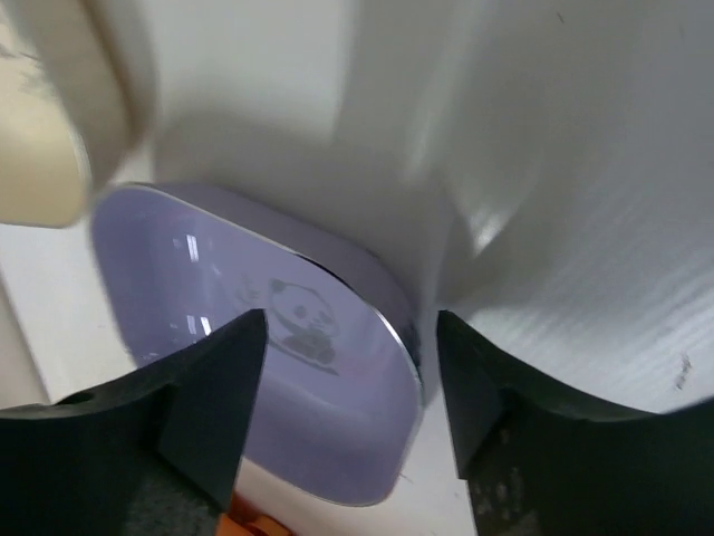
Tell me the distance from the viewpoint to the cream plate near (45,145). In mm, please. 197 mm.
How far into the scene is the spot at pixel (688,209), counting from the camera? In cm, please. 10.3 cm.
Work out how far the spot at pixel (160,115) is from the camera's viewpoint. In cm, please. 16.4 cm.
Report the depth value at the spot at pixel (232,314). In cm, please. 21.0 cm.
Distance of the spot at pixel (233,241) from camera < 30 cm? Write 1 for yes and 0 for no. 1
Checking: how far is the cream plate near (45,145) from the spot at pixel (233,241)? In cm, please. 10.2 cm.
